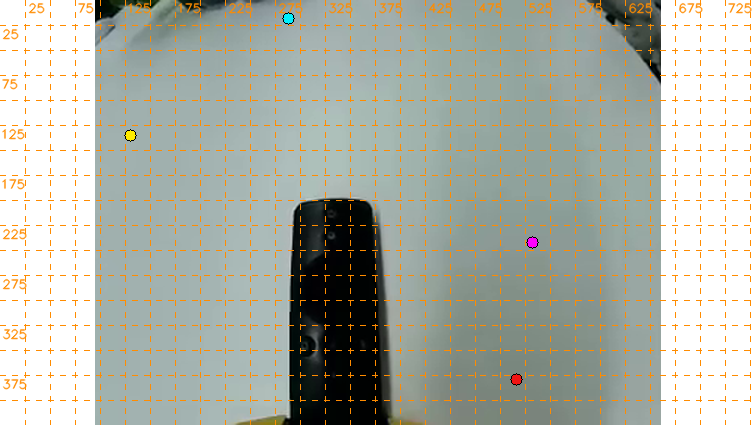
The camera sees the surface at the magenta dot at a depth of 15 cm.
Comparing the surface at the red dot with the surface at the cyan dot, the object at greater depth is the surface at the cyan dot.
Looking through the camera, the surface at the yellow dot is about 21 cm away.
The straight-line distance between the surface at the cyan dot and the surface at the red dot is 35 cm.
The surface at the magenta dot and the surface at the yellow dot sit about 33 cm from each other.
